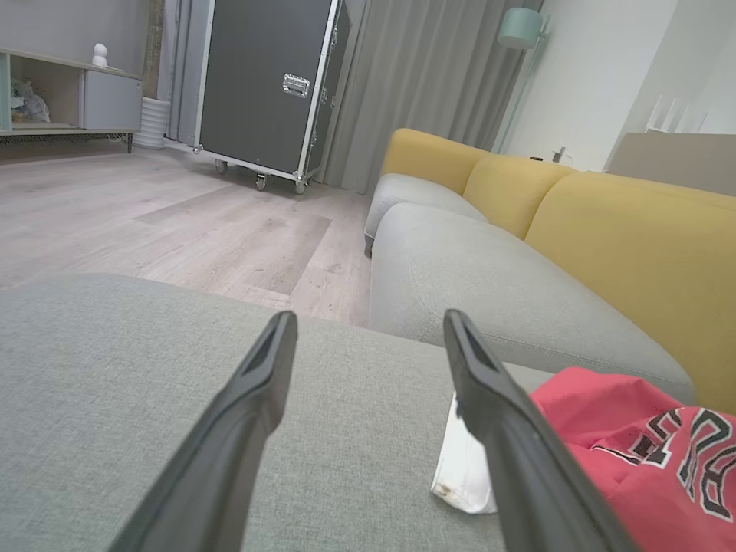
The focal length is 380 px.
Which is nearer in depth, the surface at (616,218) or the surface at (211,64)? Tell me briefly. the surface at (616,218)
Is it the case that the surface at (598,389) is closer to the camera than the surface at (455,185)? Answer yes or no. yes
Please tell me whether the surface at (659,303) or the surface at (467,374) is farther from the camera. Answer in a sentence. The surface at (659,303) lies farther out.
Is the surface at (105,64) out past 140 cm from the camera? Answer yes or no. yes
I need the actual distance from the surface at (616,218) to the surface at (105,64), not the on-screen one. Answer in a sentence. It comes to 281.0 cm.
